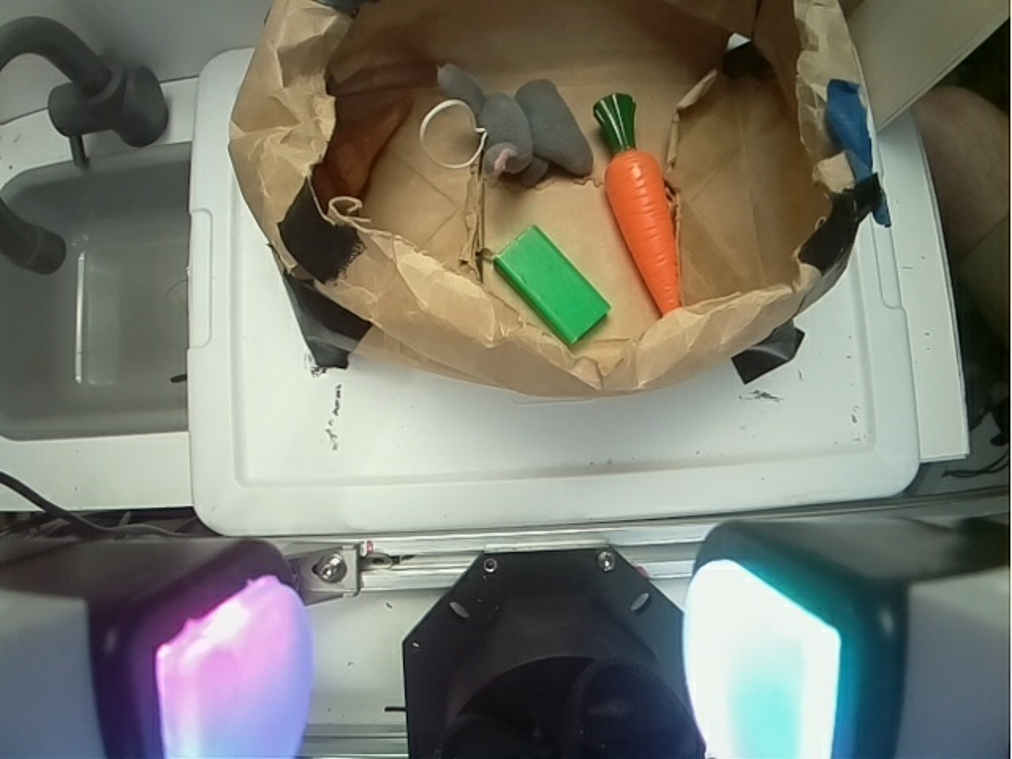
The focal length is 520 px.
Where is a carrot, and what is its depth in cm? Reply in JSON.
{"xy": [647, 219], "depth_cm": 26.7}
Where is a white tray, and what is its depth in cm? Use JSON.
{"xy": [536, 453], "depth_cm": 28.8}
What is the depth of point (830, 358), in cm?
29.0
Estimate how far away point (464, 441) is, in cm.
29.0
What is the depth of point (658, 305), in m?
0.275
